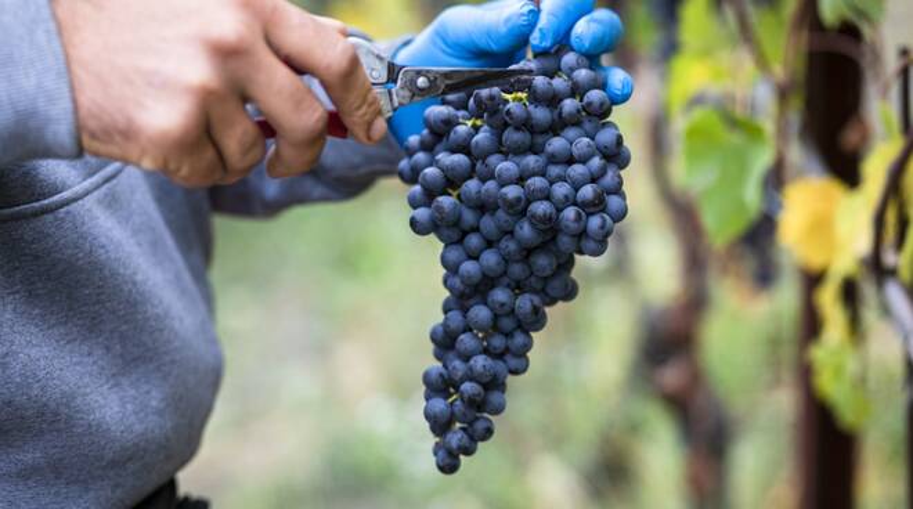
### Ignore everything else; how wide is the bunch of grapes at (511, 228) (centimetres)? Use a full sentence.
The bunch of grapes at (511, 228) has a width of 9.6 cm.

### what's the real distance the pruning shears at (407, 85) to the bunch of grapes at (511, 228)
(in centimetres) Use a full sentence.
The distance of the pruning shears at (407, 85) from the bunch of grapes at (511, 228) is about 8.7 cm.

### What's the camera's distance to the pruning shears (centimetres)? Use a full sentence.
The estimated depth of the pruning shears from the camera is 73.5 cm.

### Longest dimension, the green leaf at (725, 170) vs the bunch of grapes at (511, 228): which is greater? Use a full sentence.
Taking the green leaf at (725, 170) and the bunch of grapes at (511, 228) at their real sizes, the bigger is the bunch of grapes.

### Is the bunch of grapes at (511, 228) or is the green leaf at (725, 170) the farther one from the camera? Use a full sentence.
Of the bunch of grapes at (511, 228) and the green leaf at (725, 170), the more distant from the viewpoint is the green leaf.

